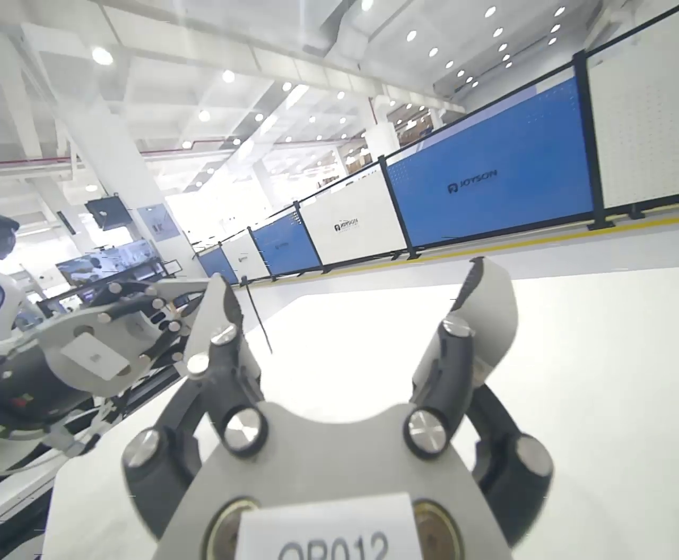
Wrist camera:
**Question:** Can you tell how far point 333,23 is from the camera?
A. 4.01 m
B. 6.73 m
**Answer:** B

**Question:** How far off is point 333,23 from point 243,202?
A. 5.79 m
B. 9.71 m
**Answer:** A

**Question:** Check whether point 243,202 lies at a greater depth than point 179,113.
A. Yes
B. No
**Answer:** A

